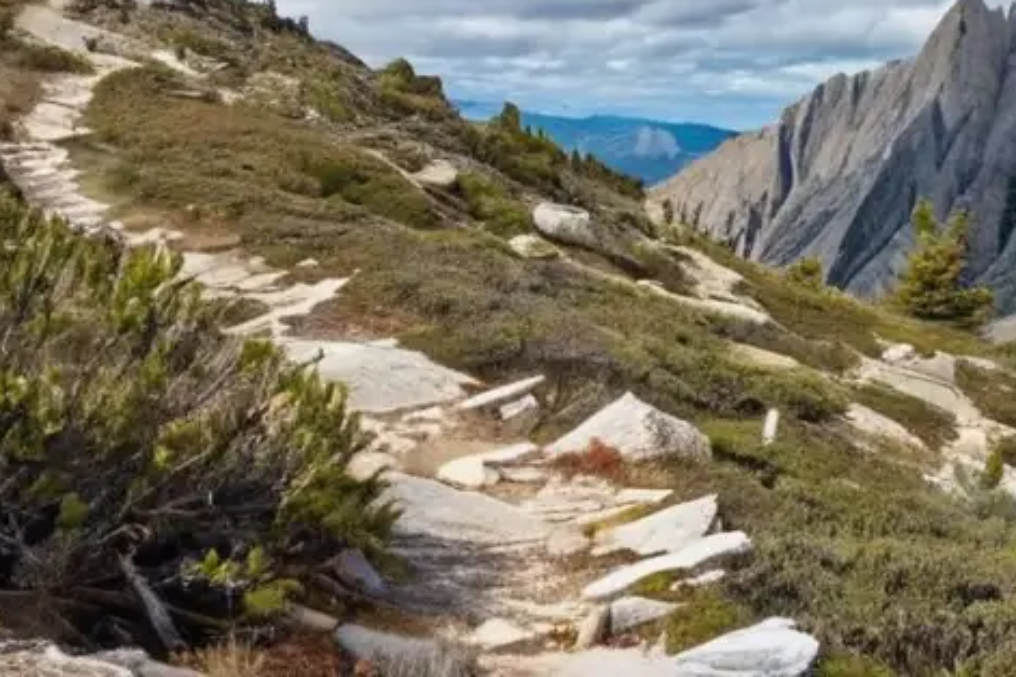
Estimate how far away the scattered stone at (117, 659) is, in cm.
675.4
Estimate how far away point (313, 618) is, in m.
8.156
